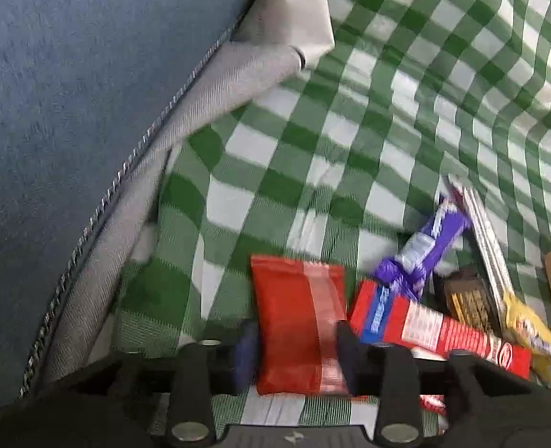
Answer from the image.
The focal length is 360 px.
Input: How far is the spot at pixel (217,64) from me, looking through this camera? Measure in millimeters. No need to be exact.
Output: 253
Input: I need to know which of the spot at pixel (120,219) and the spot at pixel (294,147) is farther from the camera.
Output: spot at pixel (294,147)
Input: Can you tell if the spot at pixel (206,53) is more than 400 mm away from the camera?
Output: no
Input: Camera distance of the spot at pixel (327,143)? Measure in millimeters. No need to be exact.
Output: 283
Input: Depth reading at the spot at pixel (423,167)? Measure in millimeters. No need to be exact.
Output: 307
